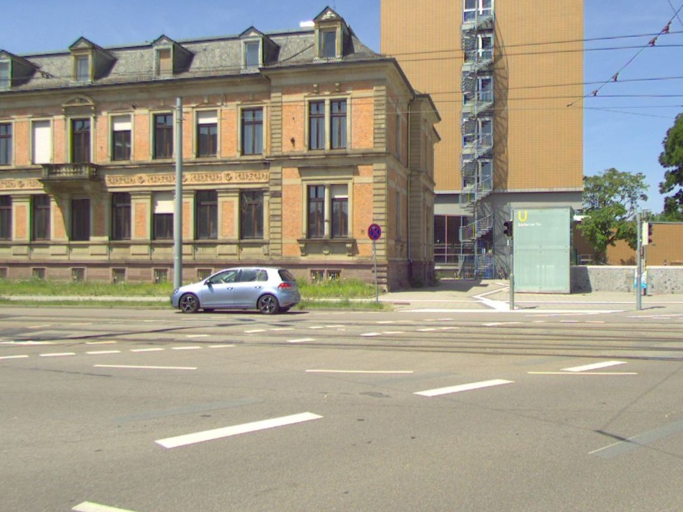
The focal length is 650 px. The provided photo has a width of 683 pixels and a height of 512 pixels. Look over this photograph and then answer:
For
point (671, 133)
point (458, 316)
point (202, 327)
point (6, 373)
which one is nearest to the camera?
point (6, 373)

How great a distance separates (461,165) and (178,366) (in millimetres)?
51449

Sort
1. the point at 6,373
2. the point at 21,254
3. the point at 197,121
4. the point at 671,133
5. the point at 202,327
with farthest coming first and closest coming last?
the point at 671,133, the point at 21,254, the point at 197,121, the point at 202,327, the point at 6,373

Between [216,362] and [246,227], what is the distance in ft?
104

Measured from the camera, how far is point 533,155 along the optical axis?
5630 cm

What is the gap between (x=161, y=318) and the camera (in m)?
18.5

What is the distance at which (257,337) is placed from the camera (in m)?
13.2

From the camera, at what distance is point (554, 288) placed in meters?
31.8

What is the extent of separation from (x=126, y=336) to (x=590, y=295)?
2200cm

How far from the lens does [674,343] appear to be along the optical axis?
12.0m

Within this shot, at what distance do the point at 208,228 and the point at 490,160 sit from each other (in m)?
30.9

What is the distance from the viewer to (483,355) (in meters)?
10.5

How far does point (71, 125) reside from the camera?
3713 centimetres

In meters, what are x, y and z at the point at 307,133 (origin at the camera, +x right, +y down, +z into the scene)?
(-1.72, -5.87, 32.44)

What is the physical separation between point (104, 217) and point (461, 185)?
32495 mm

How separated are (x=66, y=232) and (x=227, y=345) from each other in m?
28.4

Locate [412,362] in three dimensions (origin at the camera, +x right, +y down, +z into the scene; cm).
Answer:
(104, 151, 951)

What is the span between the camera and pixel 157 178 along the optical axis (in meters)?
35.3

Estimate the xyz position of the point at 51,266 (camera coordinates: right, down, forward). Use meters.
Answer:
(-16.43, 0.54, 36.88)

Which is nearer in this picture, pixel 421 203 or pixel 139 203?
pixel 139 203

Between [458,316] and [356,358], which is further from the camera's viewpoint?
[458,316]

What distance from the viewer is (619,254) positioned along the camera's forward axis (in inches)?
2304

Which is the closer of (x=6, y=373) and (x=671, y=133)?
(x=6, y=373)
